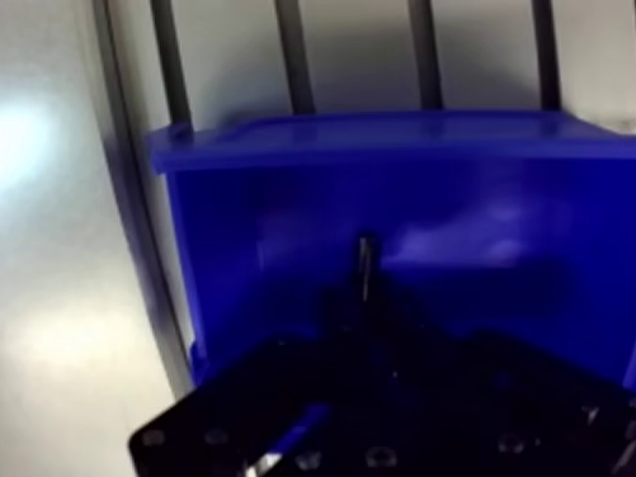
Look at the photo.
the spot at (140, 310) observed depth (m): 0.209
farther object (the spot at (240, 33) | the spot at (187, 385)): spot at (187, 385)
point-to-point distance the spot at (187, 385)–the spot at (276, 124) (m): 0.138
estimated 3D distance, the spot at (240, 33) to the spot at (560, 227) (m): 0.151
